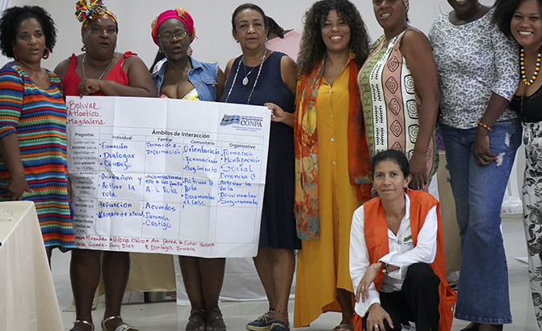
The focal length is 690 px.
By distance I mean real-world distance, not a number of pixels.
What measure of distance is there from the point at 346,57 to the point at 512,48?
0.75 meters

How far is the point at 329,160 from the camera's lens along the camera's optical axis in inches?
128

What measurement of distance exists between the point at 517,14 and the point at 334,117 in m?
0.90

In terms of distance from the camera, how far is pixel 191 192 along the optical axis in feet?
11.1

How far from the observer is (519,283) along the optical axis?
4474 mm

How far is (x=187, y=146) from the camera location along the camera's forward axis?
3.37m

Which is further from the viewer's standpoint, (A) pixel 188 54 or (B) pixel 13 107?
(A) pixel 188 54

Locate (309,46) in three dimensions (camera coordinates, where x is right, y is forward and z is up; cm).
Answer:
(19, 336, 58)

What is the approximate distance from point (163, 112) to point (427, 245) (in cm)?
141

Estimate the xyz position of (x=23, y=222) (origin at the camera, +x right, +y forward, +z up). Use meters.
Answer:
(-0.92, 2.52, -0.21)

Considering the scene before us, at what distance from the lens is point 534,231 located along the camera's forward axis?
10.4 ft

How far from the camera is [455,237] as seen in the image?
4.27 metres

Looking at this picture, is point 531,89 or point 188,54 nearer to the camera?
point 531,89

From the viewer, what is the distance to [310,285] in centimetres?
339

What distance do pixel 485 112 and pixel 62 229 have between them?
6.58 feet

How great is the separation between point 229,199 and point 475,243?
45.8 inches

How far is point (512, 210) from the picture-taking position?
6684 millimetres

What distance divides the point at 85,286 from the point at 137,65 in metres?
1.15

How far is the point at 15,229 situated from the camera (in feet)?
7.66

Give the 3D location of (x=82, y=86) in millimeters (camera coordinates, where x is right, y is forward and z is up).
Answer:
(-927, 3333, 390)
